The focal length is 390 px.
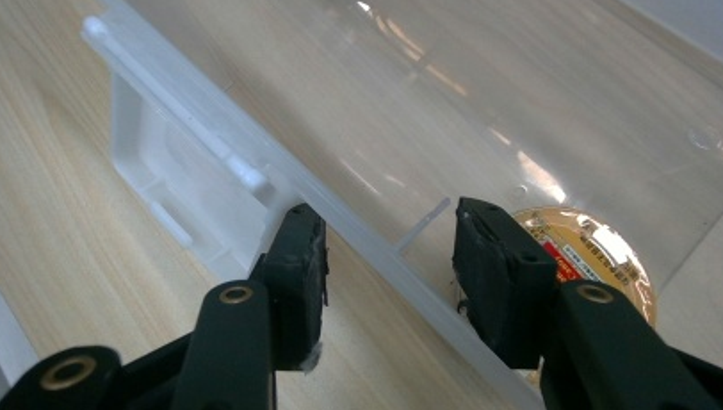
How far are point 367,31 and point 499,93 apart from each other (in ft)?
0.243

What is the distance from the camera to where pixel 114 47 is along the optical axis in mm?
92

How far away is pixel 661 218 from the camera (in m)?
0.177

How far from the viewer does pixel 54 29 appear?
0.205 m

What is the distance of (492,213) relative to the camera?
0.097m

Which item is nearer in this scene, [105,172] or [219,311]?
[219,311]

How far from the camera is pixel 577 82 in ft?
0.629

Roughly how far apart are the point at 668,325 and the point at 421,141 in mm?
134

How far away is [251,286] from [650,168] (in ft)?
0.635

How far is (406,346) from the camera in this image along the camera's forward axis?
0.166m

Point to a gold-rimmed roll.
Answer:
(595, 252)

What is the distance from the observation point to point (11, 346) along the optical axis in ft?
0.558

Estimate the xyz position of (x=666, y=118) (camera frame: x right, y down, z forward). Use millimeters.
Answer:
(147, -42, 187)

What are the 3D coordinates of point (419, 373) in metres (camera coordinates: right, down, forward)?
(0.024, 0.071, 0.163)

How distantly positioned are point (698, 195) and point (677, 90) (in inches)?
2.09

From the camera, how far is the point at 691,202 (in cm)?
17.8

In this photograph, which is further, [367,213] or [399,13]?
[399,13]

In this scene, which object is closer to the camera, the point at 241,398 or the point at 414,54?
the point at 241,398
